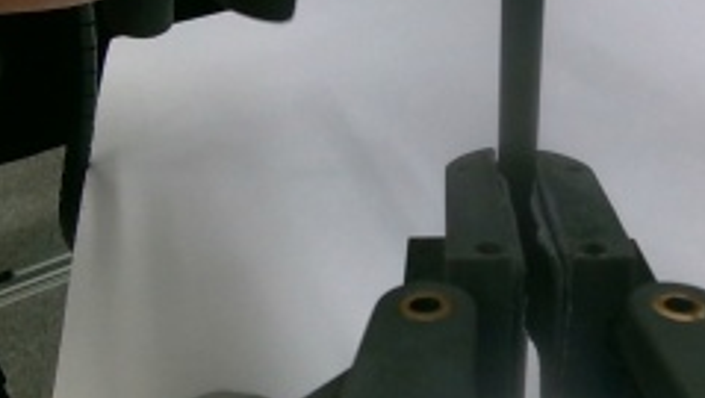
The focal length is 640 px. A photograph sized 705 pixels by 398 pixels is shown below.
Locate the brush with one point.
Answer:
(520, 33)

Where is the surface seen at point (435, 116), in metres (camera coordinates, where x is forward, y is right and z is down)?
(0.317, 0.042, -0.041)

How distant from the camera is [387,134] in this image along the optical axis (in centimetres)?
31.5

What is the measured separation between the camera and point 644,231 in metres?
0.23

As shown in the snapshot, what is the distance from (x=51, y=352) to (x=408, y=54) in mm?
989

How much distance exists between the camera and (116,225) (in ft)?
1.03

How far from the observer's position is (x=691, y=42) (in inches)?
12.40

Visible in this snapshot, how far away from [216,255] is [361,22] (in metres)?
0.21

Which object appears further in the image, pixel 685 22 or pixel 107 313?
pixel 685 22

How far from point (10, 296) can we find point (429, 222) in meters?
1.22

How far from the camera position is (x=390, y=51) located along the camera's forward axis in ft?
1.25

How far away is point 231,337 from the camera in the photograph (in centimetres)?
24.4

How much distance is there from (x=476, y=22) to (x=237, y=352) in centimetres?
24.8

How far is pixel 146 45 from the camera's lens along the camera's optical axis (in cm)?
46.5

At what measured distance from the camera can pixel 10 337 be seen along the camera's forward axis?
47.16 inches

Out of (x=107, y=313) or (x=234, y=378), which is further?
(x=107, y=313)

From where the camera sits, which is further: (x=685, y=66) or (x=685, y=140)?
(x=685, y=66)

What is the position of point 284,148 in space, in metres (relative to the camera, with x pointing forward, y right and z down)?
(0.327, -0.032, -0.025)
